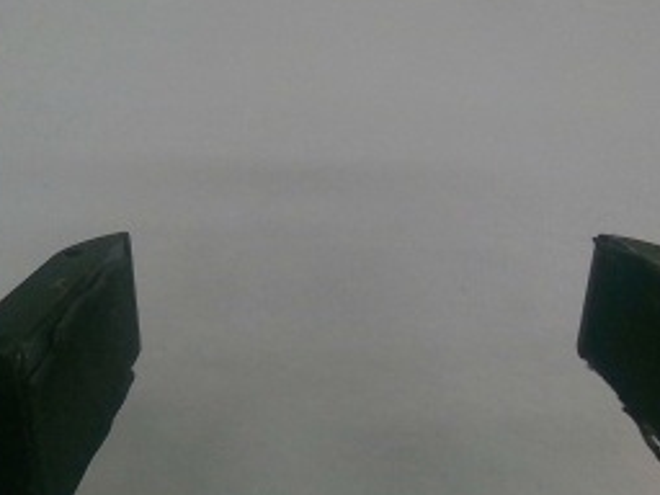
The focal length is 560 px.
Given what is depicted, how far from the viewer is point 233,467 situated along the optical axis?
11.8 centimetres

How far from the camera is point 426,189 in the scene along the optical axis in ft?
0.550

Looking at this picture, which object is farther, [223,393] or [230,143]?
[230,143]

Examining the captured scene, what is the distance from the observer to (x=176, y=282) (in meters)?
0.141

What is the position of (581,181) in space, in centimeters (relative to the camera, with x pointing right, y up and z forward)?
(7.7, 2.0, 17.7)

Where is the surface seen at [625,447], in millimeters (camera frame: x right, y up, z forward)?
(68, -46, 131)

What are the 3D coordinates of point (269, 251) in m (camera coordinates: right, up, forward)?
(-0.016, -0.001, 0.149)

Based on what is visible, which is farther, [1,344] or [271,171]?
[271,171]

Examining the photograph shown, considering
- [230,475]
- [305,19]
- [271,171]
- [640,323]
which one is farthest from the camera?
[305,19]

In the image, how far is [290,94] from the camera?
18.4cm

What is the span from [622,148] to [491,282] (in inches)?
3.00

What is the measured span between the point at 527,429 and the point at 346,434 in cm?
4.2

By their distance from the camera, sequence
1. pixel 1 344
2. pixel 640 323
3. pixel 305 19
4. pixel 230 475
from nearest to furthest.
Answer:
pixel 1 344, pixel 640 323, pixel 230 475, pixel 305 19

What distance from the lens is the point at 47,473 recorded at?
6.3 cm

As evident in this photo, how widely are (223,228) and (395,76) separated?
8.6 centimetres

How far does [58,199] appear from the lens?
151 millimetres

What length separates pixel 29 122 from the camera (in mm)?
165

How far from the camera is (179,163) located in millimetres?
162

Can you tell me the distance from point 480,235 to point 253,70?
0.093m

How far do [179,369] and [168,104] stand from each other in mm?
89

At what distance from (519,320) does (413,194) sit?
0.047 meters

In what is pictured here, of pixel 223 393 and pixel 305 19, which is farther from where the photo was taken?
pixel 305 19

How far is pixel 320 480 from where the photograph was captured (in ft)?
0.388
